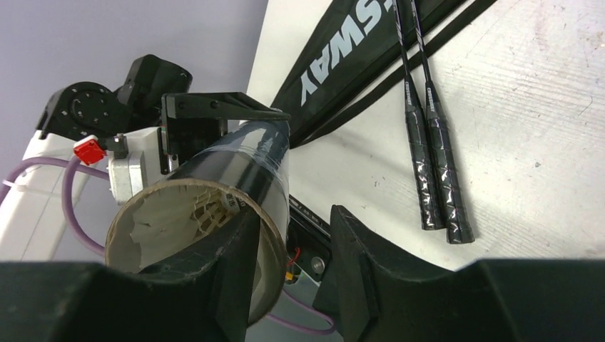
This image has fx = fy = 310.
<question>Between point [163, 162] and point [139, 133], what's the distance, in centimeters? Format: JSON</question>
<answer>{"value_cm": 3.6}</answer>
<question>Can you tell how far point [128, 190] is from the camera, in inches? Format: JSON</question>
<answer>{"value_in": 10.6}</answer>
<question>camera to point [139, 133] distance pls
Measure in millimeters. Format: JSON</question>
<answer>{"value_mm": 292}</answer>
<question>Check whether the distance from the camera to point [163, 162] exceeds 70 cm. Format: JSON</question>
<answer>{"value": false}</answer>
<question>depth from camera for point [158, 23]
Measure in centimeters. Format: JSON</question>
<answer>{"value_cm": 56.0}</answer>
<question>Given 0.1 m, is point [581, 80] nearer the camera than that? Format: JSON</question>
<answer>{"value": false}</answer>
